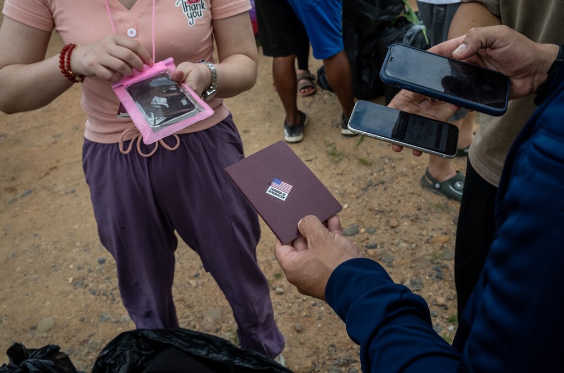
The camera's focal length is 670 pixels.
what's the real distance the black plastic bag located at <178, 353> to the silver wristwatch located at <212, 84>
About 45.8 cm.
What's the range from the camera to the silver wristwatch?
About 107.1 cm from the camera.
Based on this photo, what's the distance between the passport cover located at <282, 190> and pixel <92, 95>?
I'd say 34.3 cm.
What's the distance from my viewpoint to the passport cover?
Roughly 101.8 cm from the viewpoint.
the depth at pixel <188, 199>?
Around 113.2 cm.
